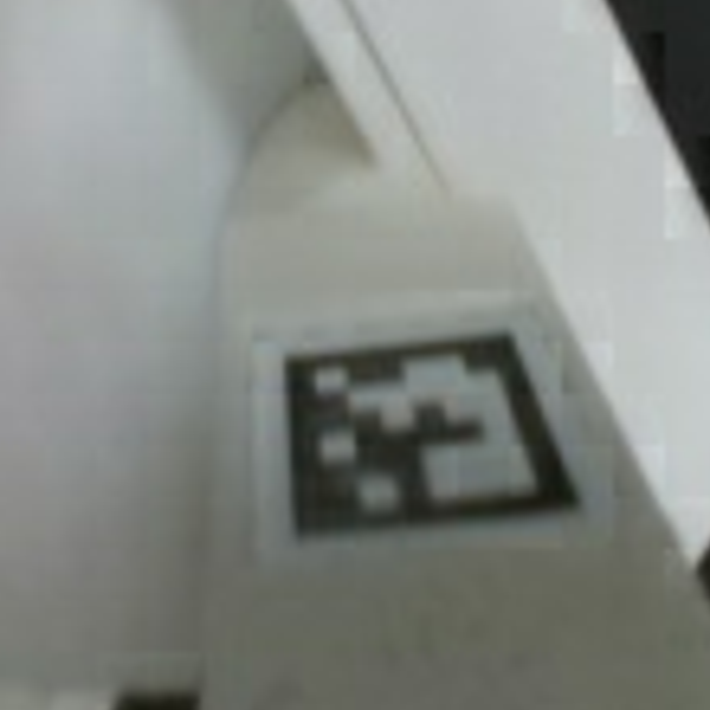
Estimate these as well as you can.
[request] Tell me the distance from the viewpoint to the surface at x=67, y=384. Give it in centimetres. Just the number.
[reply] 14.0
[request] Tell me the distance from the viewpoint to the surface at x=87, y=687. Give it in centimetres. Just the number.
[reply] 14.9
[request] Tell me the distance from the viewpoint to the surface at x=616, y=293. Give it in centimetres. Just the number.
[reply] 11.7
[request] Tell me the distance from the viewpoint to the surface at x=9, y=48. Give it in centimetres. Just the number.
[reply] 12.9
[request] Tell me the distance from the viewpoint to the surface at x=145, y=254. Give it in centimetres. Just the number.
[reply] 13.7
